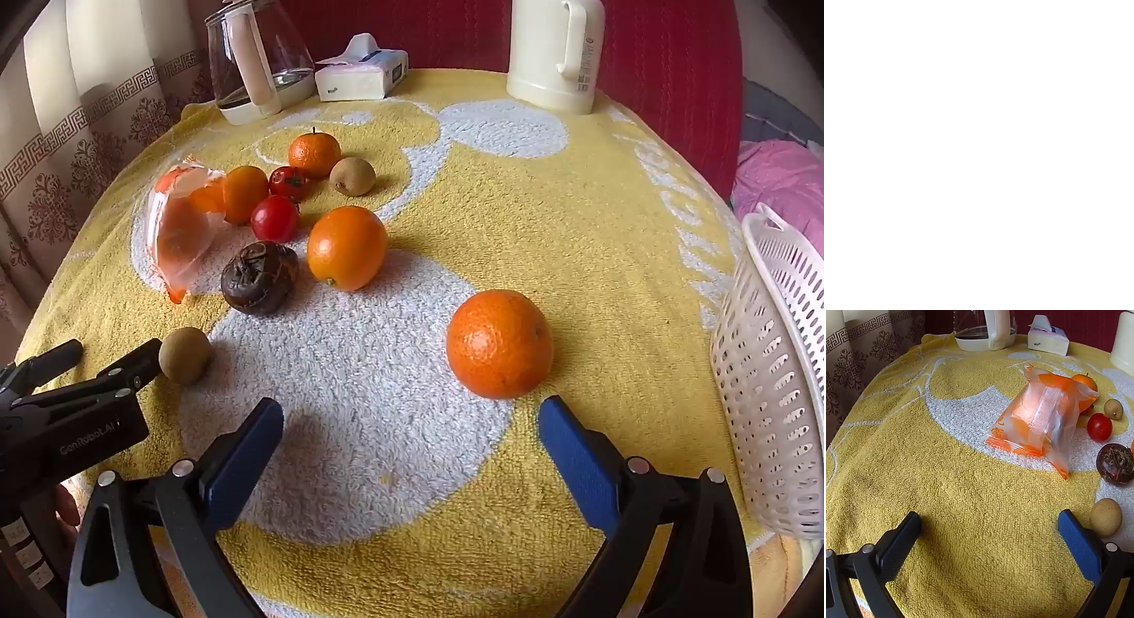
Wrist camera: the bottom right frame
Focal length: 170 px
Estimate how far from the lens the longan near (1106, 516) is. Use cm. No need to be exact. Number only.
8
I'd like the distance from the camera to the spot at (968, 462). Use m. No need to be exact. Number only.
0.14
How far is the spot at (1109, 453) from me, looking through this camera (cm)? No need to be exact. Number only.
11
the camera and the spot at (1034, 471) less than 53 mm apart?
no
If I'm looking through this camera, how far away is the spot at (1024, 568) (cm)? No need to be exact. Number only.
9
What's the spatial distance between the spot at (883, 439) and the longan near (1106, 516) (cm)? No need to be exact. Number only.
22
